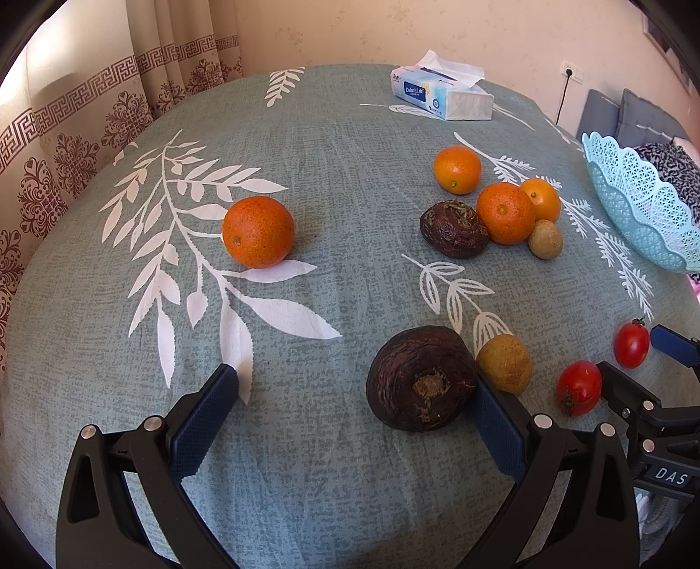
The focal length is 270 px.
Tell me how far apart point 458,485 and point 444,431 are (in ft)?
0.081

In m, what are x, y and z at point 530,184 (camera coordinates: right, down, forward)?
(0.125, -0.072, 0.143)

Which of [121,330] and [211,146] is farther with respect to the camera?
[211,146]

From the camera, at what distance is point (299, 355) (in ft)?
0.380

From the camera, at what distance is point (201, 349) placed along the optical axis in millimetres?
116

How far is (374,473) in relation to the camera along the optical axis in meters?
0.084

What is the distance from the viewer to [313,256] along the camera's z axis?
0.148 meters

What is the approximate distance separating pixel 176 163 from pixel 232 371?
0.805ft

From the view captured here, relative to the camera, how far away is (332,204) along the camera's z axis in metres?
0.174

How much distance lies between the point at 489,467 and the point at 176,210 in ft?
0.852

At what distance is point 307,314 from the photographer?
128 millimetres

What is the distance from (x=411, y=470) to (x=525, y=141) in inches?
14.62

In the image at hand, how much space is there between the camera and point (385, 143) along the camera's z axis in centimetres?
22.2

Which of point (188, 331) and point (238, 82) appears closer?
point (188, 331)

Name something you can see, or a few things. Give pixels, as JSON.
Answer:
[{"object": "dark water chestnut", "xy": [421, 379]}]

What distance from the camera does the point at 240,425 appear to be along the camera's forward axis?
3.80 inches

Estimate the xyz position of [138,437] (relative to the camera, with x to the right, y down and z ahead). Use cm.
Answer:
(-6.2, 4.4, 5.3)
